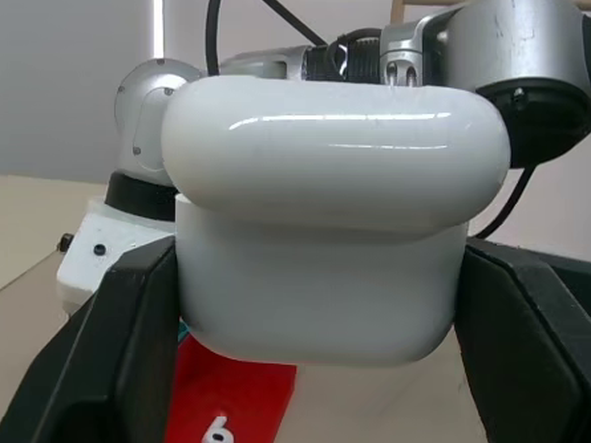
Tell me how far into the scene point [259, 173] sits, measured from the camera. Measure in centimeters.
7.5cm
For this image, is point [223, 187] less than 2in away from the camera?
no
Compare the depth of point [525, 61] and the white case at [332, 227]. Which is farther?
point [525, 61]
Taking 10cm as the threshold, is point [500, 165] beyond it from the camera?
no
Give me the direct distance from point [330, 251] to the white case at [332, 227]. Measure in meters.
0.006m
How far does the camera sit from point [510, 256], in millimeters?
86mm
